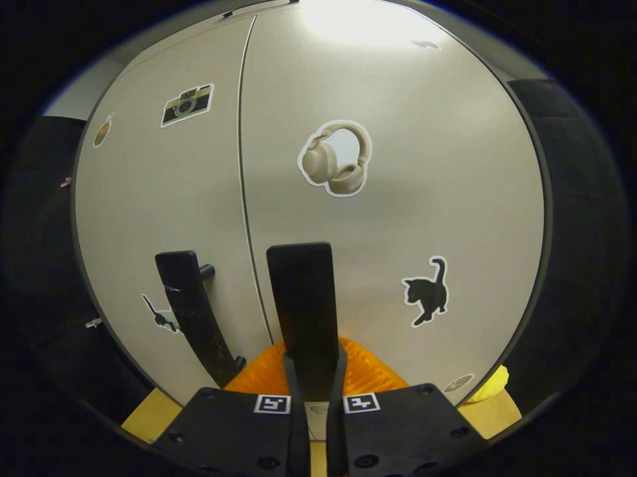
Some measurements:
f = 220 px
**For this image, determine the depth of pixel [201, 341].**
105 millimeters

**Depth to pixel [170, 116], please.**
112 millimeters

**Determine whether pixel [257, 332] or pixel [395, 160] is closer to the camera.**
pixel [395, 160]

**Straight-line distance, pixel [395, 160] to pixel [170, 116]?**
176 millimeters

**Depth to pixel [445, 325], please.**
139 millimeters

